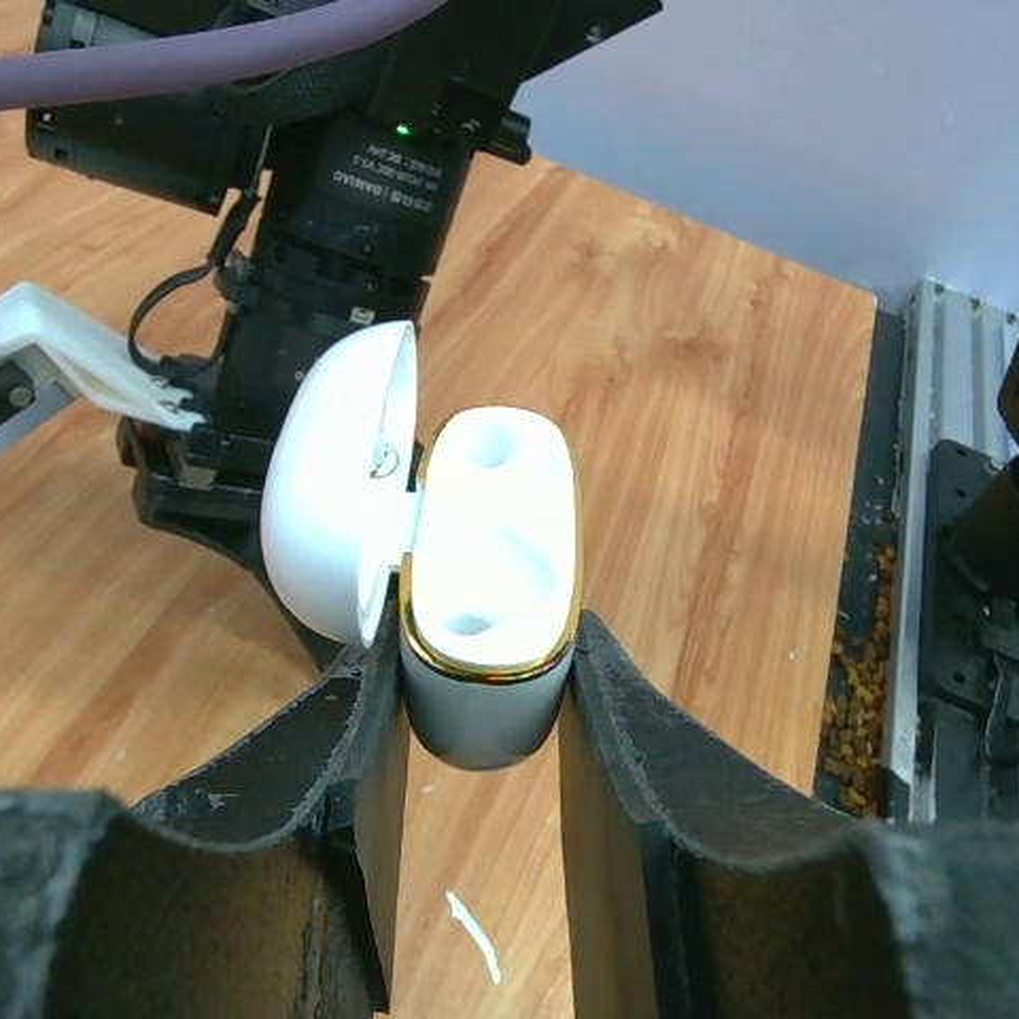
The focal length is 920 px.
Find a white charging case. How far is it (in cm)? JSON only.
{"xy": [478, 536], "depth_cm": 11.9}
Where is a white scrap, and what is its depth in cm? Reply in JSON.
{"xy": [459, 911], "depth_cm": 31.9}
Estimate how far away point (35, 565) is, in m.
0.368
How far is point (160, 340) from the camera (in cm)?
46.8
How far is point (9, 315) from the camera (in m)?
0.250
